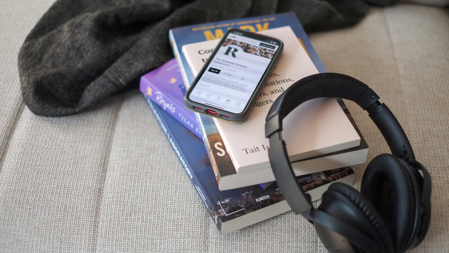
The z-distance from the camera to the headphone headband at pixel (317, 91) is 0.406m.
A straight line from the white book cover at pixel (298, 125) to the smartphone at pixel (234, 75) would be 0.091m long.
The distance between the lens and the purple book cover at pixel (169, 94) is 0.484m.
